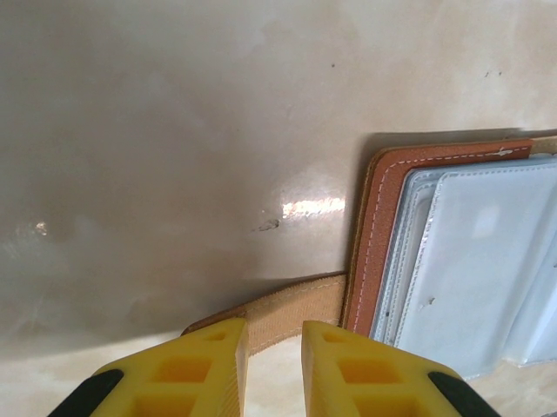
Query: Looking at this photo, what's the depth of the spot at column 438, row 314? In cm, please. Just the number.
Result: 11.8
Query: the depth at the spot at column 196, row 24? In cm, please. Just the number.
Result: 6.6
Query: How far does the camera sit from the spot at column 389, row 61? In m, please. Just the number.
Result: 0.082
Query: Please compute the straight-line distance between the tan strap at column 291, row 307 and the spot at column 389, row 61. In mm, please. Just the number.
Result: 75
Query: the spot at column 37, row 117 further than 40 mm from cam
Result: Yep.
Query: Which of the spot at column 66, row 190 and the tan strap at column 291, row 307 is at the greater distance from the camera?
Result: tan strap at column 291, row 307
